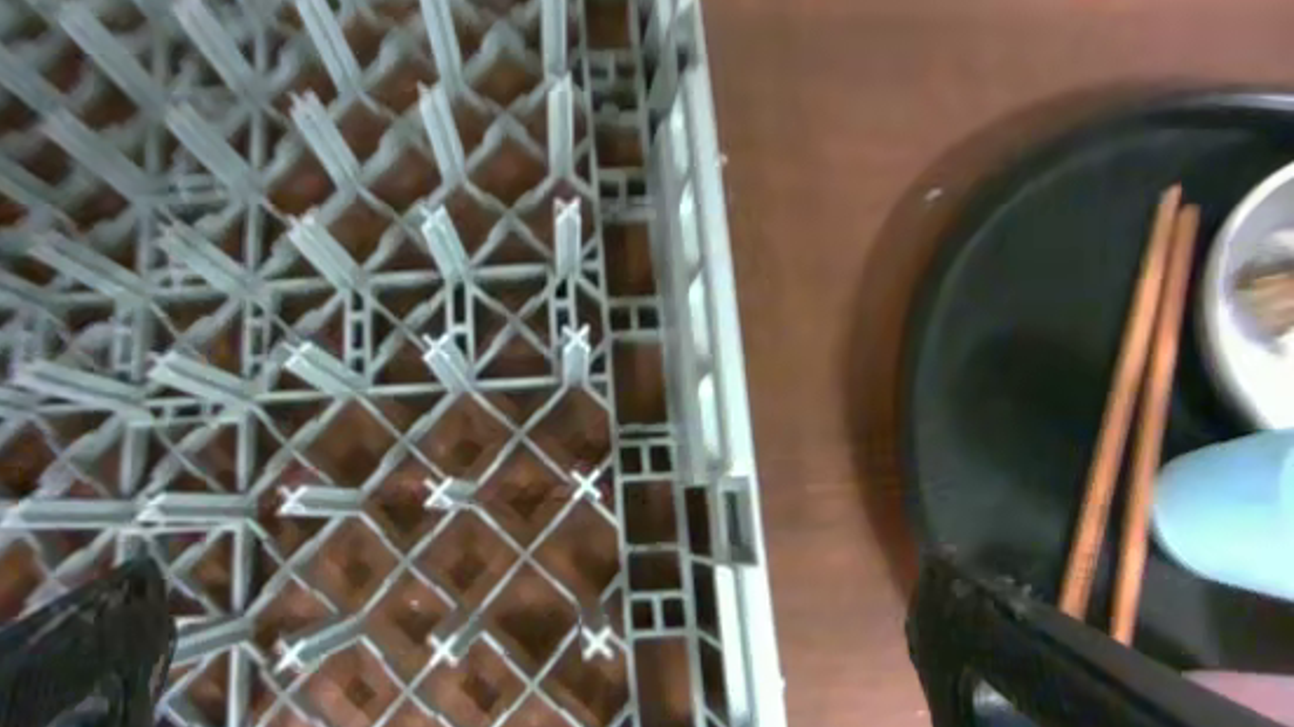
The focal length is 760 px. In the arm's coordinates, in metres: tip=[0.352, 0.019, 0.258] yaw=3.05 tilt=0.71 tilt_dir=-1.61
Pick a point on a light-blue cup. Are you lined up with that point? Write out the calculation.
Light-blue cup: at (1224, 493)
Where the gripper would land if lowered straight down: (565, 547)
Error right in the picture ~ 0.269 m
Error up in the picture ~ 0.024 m
Picture right, in the arm's axes = (cos(yaw), sin(yaw)) = (cos(3.05), sin(3.05)) = (-0.996, 0.091)
Picture up, in the arm's axes = (-sin(yaw), cos(yaw)) = (-0.091, -0.996)
Move = error right * picture right + error up * picture up = 0.269 * (-0.996, 0.091) + 0.024 * (-0.091, -0.996) = (-0.270, 0.001) m
New position = tip + move = (0.352, 0.019) + (-0.270, 0.001) = (0.082, 0.020) m
Distance to move = sqrt((-0.270)**2 + 0.001**2) = 0.270 m
Lined up (within 0.02 m)? 0.270 >= 0.02, so no
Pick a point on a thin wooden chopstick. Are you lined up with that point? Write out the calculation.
Thin wooden chopstick: at (1177, 280)
Where the gripper would land if lowered straight down: (565, 547)
Error right in the picture ~ 0.300 m
Error up in the picture ~ 0.128 m
Picture right, in the arm's axes = (cos(yaw), sin(yaw)) = (cos(3.05), sin(3.05)) = (-0.996, 0.091)
Picture up, in the arm's axes = (-sin(yaw), cos(yaw)) = (-0.091, -0.996)
Move = error right * picture right + error up * picture up = 0.300 * (-0.996, 0.091) + 0.128 * (-0.091, -0.996) = (-0.310, -0.100) m
New position = tip + move = (0.352, 0.019) + (-0.310, -0.100) = (0.042, -0.081) m
Distance to move = sqrt((-0.310)**2 + (-0.100)**2) = 0.326 m
Lined up (within 0.02 m)? 0.326 >= 0.02, so no
